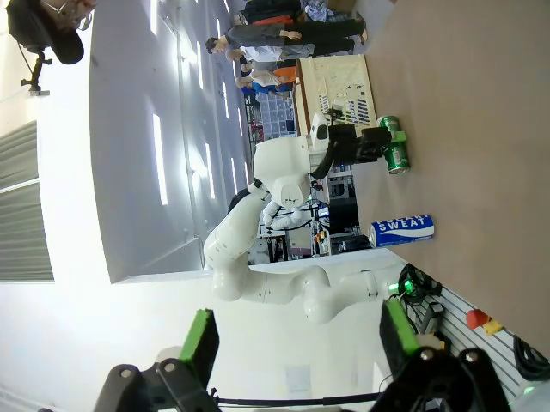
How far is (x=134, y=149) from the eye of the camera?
115.72 inches

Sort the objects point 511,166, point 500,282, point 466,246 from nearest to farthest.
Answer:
point 511,166
point 500,282
point 466,246

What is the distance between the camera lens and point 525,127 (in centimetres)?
25.7

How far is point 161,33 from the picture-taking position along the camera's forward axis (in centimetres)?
366.1

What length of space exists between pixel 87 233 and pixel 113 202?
14.94 inches

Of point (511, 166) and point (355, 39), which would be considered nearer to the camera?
point (511, 166)

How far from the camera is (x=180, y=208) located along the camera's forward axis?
394.3 cm

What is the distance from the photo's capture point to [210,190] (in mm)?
4915

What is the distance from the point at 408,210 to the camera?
2.189 feet

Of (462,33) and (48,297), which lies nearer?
(462,33)

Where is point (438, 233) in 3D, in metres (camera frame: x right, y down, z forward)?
(0.295, 0.037, 0.525)

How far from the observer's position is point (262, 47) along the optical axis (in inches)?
137.49

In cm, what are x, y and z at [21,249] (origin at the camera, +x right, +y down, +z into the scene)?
(-254.1, 36.1, 231.4)

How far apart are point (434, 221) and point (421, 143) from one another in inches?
5.92

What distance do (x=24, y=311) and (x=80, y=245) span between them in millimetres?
1227

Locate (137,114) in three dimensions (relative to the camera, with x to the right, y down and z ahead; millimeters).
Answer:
(-1541, -1065, 3025)

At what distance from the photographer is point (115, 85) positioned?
259.8 cm

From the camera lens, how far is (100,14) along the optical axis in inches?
87.91

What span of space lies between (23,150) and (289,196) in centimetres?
296.2

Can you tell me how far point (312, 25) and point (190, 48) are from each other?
2459 mm

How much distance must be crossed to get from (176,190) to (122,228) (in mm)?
1385

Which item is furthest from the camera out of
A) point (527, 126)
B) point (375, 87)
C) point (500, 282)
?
point (375, 87)

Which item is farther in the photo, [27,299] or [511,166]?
[27,299]
